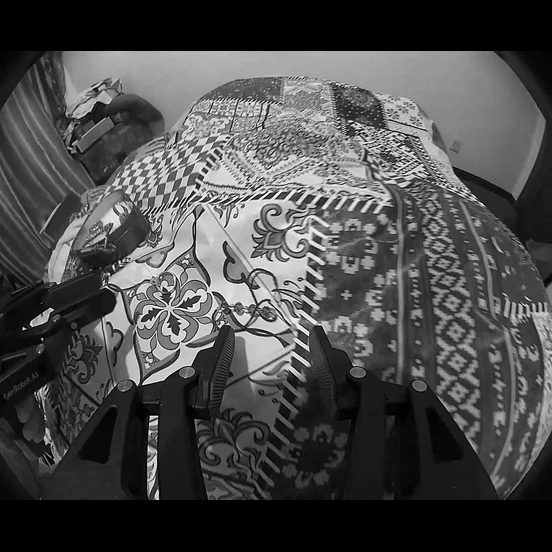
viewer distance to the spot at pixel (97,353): 132 millimeters.
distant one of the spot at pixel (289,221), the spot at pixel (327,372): The spot at pixel (289,221).
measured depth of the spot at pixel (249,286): 153 millimeters.
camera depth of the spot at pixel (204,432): 102 millimeters.
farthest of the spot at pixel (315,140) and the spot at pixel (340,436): The spot at pixel (315,140).
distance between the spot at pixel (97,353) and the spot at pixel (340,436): 195 millimeters.
